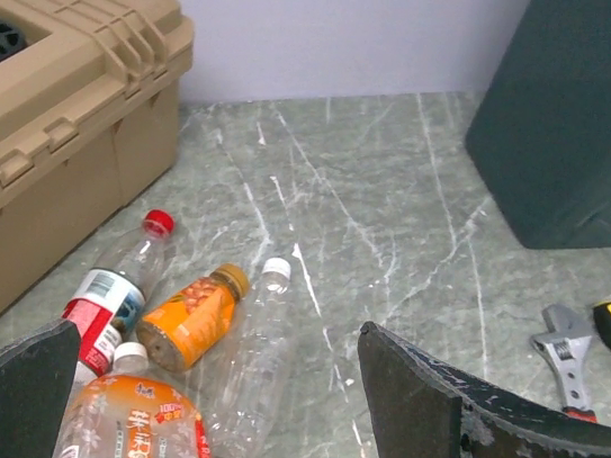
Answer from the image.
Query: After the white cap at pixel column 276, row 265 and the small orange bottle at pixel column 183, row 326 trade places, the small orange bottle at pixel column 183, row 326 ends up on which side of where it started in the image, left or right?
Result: right
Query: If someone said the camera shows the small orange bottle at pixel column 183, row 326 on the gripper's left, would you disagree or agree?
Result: agree
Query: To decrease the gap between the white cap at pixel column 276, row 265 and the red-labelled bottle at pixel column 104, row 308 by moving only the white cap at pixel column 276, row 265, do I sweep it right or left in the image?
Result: left
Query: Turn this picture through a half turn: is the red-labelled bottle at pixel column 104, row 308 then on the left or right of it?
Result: right
